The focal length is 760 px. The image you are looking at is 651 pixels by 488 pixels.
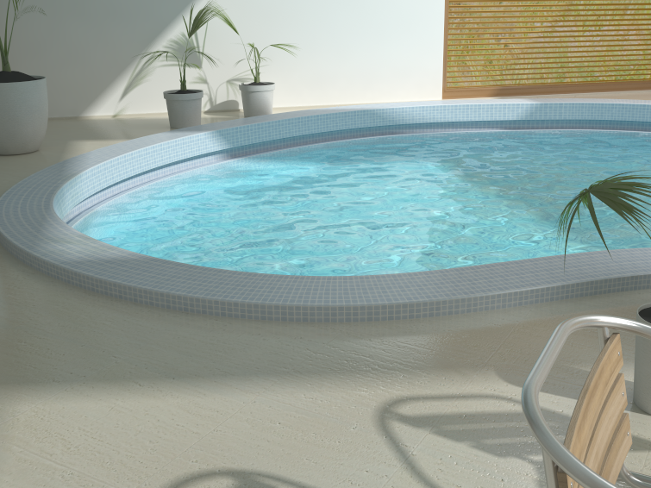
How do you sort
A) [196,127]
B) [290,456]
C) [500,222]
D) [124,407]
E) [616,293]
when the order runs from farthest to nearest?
[196,127] → [500,222] → [616,293] → [124,407] → [290,456]

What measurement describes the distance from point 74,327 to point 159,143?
12.3ft

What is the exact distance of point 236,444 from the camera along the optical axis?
2436 mm

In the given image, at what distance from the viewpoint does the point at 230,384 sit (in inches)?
110

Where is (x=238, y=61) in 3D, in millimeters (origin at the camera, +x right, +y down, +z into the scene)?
(-971, -2035, 8486)

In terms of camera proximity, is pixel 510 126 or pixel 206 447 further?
pixel 510 126

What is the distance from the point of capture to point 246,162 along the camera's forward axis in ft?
24.9

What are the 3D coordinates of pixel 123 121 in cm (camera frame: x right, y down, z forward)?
(-224, -136, 850)

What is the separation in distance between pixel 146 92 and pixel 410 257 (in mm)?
5075

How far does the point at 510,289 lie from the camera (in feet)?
11.2

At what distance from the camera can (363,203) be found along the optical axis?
6062 mm

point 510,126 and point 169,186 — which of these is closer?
point 169,186

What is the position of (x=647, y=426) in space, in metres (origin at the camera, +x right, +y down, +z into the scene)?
(1.05, 0.59, 2.48)

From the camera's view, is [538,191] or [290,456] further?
[538,191]

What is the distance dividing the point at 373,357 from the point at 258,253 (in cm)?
210

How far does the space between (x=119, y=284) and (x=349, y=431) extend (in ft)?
5.05

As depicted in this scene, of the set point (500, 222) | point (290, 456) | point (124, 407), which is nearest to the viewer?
point (290, 456)

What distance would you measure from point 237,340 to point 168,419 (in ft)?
2.03

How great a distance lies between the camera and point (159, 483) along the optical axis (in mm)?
2256

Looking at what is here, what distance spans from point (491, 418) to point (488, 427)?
56 mm

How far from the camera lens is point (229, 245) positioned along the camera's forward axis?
512 cm

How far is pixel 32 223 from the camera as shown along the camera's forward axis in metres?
4.49

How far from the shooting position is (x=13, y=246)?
4.15 metres
